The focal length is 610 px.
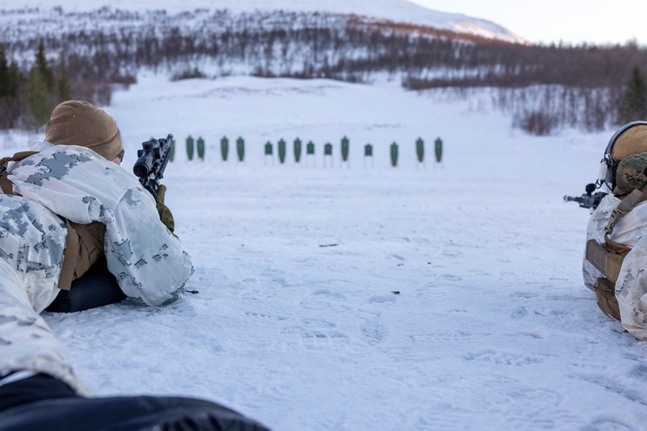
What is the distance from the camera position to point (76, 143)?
9.16 ft

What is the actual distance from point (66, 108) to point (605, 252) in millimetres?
2487

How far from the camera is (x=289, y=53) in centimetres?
6640

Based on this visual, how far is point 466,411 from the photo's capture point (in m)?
1.69

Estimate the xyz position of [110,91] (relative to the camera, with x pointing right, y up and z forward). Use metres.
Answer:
(-12.23, 7.11, 35.55)

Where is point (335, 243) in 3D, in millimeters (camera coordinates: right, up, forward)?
(99, -220, 4792)

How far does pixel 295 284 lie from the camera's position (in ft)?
10.8

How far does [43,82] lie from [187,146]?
14981 mm

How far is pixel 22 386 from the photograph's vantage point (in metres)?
1.26

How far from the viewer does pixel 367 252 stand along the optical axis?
4305mm

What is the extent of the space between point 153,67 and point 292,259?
6132cm

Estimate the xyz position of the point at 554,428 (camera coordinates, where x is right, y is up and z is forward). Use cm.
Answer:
(61, -56, 156)

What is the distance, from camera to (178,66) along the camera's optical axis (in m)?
61.5

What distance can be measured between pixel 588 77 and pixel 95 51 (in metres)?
50.9

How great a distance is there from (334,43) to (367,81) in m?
17.4

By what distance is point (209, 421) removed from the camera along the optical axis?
43.5 inches

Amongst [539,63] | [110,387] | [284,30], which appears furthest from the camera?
[284,30]

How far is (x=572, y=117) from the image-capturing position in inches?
1233

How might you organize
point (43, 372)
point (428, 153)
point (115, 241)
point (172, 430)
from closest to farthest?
point (172, 430), point (43, 372), point (115, 241), point (428, 153)

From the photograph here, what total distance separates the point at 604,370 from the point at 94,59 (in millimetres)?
65098

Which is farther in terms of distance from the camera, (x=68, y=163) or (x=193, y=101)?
(x=193, y=101)

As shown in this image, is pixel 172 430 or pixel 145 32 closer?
pixel 172 430

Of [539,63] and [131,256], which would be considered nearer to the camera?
[131,256]
